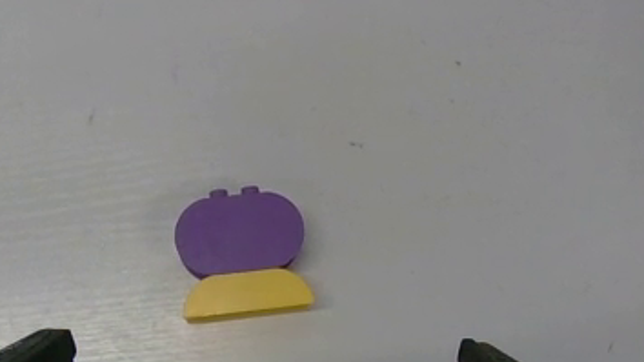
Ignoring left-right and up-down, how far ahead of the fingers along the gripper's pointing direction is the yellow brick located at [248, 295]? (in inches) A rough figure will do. Still 5in.
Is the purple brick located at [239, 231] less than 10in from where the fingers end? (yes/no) Yes
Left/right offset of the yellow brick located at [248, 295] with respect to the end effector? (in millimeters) Roughly 15mm left for the yellow brick located at [248, 295].
